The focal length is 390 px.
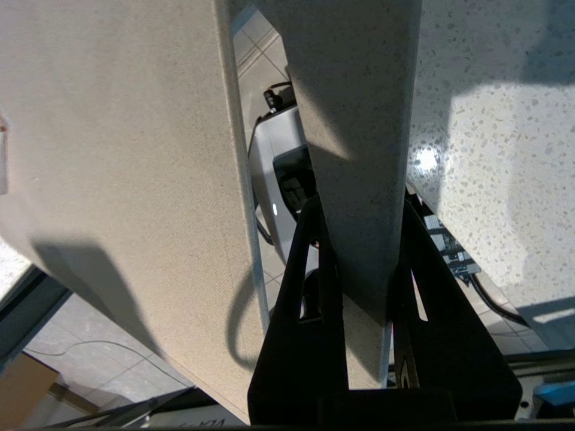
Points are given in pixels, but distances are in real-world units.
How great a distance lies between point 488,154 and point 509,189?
0.094ft

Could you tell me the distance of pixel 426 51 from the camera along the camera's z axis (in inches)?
8.01

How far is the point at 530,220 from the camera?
237 mm

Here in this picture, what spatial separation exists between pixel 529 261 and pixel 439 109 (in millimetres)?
130

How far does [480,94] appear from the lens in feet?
0.670

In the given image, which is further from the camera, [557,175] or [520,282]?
[520,282]

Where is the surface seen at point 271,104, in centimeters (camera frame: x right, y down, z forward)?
(-4.0, -29.4, 103.1)

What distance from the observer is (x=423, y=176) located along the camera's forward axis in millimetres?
241

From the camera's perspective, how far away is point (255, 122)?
1.083 meters

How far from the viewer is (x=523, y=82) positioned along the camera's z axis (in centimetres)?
19.5

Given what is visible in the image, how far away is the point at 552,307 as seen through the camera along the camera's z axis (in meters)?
0.270

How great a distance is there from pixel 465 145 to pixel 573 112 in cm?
5.8

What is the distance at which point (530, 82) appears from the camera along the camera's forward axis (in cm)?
19.4

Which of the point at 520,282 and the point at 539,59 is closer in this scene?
the point at 539,59

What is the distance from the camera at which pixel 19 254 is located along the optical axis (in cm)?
38.0

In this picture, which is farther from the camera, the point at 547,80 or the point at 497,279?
the point at 497,279

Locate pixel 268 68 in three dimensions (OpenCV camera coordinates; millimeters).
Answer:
(-46, -386, 1022)

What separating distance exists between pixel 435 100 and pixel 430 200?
0.067 metres

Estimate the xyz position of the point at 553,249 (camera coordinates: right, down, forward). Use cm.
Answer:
(18.0, 2.3, 24.4)

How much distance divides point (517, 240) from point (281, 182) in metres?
0.845

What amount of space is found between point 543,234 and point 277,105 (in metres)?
0.849
